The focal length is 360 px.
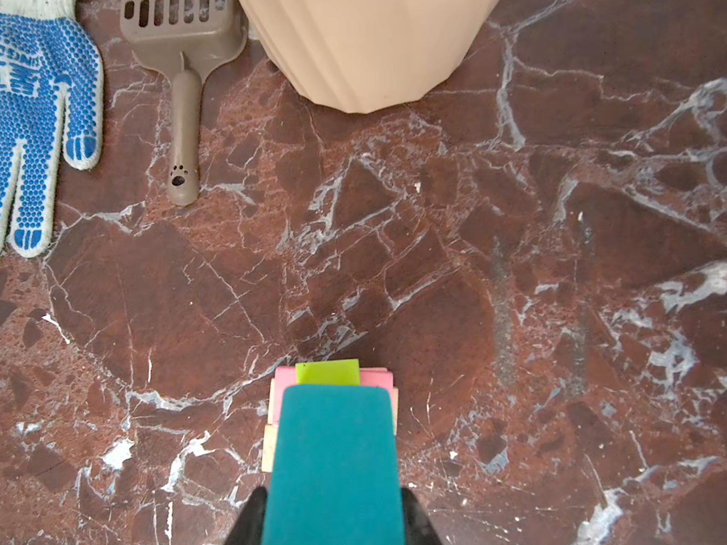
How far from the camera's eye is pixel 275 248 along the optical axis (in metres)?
0.241

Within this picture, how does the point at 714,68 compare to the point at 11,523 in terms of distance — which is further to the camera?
the point at 714,68

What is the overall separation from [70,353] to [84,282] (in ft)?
0.149

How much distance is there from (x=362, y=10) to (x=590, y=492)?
0.264 metres

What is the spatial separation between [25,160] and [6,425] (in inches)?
6.79

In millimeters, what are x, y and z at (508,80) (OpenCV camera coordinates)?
(95, -120, 266)

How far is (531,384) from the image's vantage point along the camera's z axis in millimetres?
227

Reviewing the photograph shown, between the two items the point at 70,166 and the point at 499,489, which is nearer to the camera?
the point at 499,489

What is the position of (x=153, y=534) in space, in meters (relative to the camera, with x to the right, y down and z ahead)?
(-0.129, 0.151, 0.204)

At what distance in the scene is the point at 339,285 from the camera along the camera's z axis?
237 millimetres

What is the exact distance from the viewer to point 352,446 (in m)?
0.088

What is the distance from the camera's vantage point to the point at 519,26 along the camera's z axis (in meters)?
0.274

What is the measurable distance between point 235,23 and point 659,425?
356 mm

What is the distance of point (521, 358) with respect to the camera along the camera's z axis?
230mm

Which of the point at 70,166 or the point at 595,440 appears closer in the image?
the point at 595,440

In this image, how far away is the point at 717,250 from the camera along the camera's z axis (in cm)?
24.6

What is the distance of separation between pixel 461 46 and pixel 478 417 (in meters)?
0.203

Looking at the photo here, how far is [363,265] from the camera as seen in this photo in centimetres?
24.0

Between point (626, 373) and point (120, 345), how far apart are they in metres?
0.316

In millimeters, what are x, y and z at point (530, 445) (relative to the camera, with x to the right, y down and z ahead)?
(97, 96, 221)

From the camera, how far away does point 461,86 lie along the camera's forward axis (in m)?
0.265
